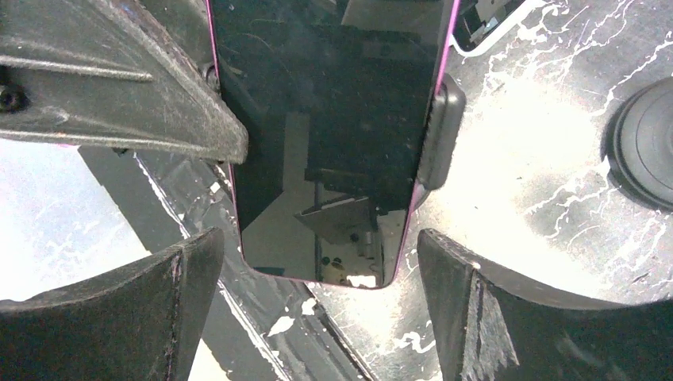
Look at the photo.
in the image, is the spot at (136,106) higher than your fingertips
Yes.
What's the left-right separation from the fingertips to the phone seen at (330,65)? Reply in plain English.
0.006 meters right to line up with the phone seen at (330,65).
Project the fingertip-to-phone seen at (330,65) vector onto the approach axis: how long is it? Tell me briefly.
About 0.010 meters along the axis.
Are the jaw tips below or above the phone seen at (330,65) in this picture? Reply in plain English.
In the picture, the jaw tips are below the phone seen at (330,65).
